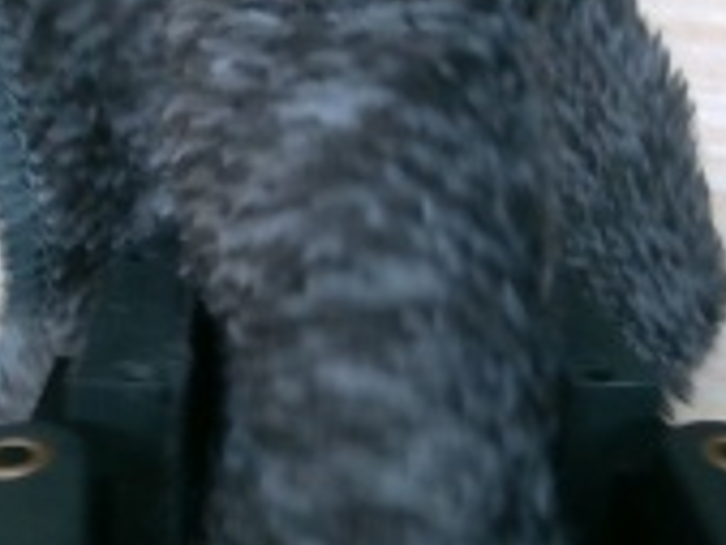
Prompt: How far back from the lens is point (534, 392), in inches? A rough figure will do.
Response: 3 in

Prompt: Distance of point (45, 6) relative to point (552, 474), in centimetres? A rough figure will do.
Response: 6 cm

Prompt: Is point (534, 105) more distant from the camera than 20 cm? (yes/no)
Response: no

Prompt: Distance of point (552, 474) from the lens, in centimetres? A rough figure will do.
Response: 8 cm

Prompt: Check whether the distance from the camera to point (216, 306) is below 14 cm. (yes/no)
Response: yes

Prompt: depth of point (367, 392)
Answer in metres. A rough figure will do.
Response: 0.07 m

